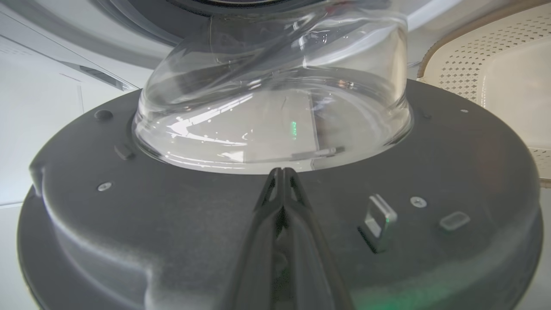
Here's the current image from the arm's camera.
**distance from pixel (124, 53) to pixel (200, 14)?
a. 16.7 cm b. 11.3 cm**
b. 11.3 cm

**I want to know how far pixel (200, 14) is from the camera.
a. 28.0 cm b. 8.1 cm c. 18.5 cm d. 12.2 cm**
a. 28.0 cm

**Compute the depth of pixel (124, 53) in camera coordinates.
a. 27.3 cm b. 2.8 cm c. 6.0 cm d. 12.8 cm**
a. 27.3 cm

